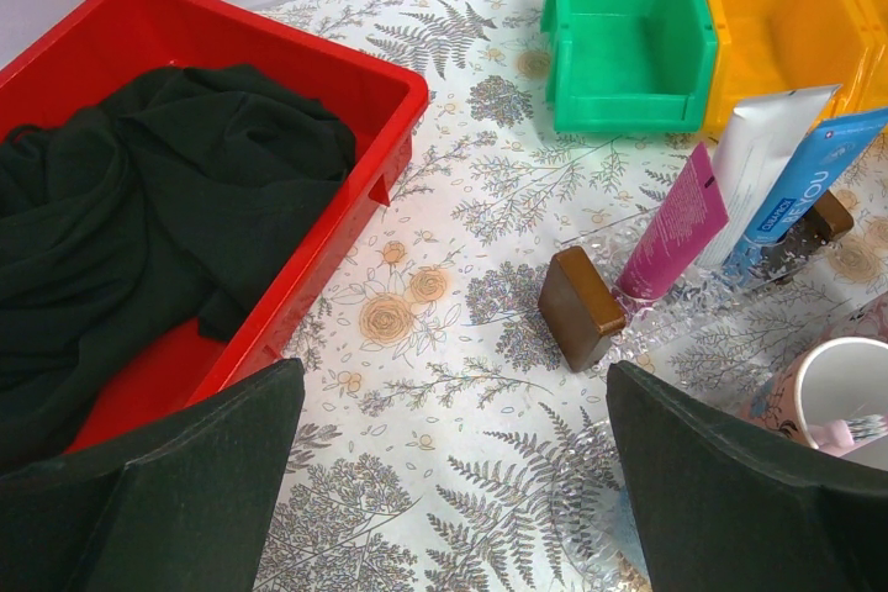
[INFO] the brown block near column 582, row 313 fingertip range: 18.1 cm
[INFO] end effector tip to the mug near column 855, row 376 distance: 25.8 cm
